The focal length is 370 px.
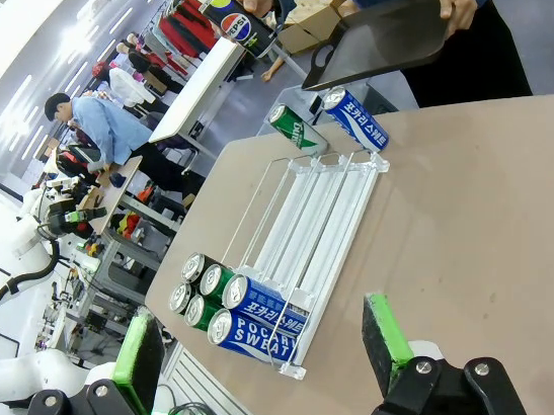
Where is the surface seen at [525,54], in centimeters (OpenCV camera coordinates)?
(129.8, -81.4, 151.4)

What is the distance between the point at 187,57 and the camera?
13.125ft

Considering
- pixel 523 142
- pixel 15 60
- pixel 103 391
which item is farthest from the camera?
pixel 15 60

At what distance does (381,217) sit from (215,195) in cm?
61.2

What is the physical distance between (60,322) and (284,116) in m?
2.268

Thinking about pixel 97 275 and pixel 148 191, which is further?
pixel 148 191

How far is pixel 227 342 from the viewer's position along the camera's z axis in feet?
1.521

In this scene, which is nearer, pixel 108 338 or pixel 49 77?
pixel 108 338

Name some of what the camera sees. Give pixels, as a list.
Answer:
- black Pepsi can (234, 23)
- black tray (388, 36)

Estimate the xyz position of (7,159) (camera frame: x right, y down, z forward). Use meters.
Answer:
(-3.309, -0.595, 3.662)

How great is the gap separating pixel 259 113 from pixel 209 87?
1.526 m

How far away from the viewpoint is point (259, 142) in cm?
102.6

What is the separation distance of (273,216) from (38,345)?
7.691ft

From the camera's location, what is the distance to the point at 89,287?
2305 mm

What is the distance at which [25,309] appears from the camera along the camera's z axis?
233.8 centimetres

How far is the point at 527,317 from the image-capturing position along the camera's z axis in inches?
12.66

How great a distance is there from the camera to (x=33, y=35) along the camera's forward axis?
3.248 meters

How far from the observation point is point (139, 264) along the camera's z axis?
3.058m
